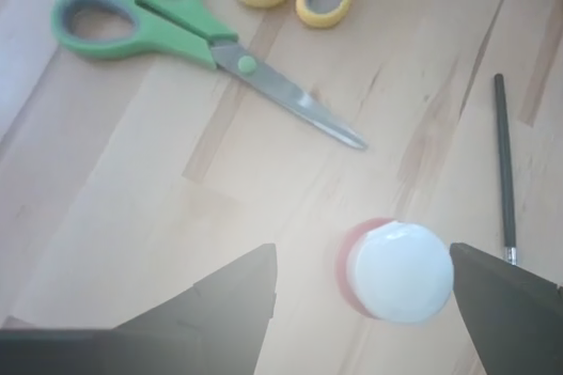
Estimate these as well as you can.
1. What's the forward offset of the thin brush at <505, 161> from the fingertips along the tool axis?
4.0 inches.
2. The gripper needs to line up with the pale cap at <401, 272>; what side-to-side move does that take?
Right: 0.3 inches.
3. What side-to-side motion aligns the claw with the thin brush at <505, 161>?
Right: 3.5 inches.
